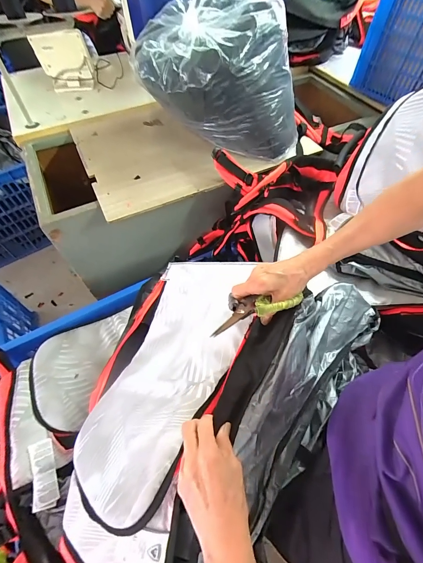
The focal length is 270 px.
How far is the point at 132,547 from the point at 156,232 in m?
0.783

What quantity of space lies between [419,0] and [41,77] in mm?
1259

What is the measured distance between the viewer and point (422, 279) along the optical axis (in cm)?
62.6

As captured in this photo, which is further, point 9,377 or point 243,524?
point 9,377

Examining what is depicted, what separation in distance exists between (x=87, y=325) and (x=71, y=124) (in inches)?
25.97

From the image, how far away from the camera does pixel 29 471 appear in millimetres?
561

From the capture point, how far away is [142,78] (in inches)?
26.38

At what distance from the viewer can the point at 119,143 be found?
2.821ft

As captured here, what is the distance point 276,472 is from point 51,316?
4.024 feet

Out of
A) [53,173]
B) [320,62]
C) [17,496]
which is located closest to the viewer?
[17,496]

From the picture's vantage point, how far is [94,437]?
47.5 cm

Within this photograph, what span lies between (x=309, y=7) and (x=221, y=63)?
2.327 ft

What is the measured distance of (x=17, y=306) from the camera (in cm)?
116.6

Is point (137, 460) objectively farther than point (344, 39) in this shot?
No

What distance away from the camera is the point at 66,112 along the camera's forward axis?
3.103 feet

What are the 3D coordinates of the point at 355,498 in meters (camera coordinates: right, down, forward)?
(0.153, 0.232, 0.287)

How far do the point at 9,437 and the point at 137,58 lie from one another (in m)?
0.967

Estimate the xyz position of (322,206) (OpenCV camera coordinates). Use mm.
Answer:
(347, -235, 838)

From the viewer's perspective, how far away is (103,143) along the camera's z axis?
2.841 feet

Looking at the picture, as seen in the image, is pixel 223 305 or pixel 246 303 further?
pixel 223 305

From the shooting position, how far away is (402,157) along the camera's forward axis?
62.7 centimetres

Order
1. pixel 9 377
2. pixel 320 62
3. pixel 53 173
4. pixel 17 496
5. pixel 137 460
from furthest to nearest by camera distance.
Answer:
pixel 320 62 → pixel 53 173 → pixel 9 377 → pixel 17 496 → pixel 137 460

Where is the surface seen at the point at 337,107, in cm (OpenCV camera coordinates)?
(51.2, -70.7, 109.1)
